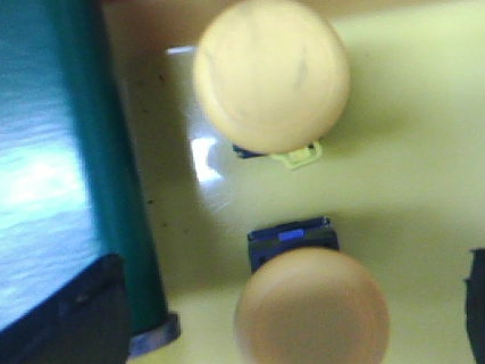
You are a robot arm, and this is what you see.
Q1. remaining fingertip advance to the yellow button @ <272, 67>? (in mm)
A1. 35 mm.

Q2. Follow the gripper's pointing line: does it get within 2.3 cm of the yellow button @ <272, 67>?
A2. No.

